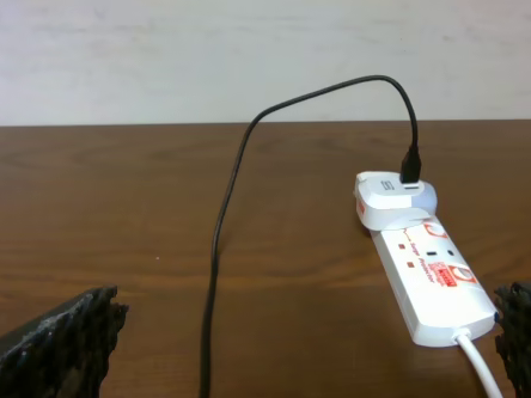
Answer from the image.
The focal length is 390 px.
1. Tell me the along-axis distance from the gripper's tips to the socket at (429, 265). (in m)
Estimated 0.182 m.
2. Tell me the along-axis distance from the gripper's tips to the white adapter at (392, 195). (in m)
Estimated 0.230 m.
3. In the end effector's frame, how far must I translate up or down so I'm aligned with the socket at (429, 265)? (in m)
The gripper should go 0.119 m down.
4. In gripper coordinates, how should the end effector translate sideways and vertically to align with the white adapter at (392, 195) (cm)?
You'd move 7.9 cm right and 8.0 cm down.
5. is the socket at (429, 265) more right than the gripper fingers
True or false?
true
